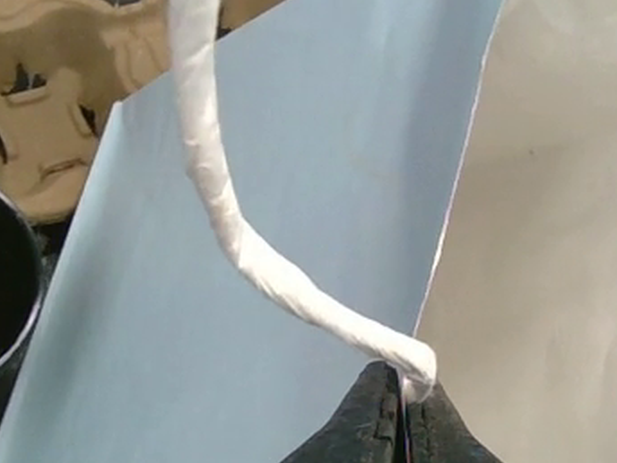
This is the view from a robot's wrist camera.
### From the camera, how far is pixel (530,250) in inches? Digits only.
9.7

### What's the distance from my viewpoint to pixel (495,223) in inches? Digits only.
9.9

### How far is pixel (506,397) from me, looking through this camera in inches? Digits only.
9.7

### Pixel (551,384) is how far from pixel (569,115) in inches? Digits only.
3.4

